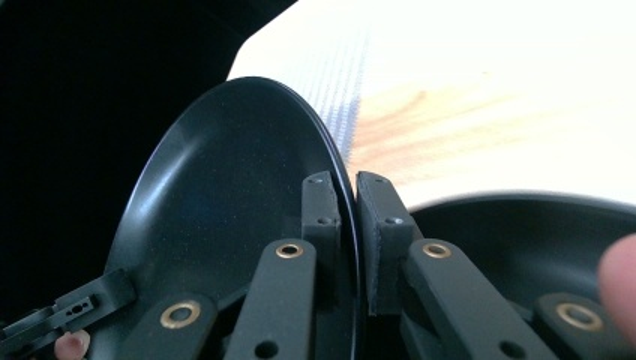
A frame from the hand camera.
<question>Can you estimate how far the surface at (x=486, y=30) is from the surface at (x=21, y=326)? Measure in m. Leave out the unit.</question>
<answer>0.330</answer>
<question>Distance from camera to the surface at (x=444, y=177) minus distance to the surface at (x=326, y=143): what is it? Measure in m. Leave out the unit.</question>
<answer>0.069</answer>
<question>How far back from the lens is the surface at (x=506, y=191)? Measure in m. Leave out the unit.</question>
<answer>0.158</answer>
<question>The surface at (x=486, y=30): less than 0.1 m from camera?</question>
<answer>no</answer>
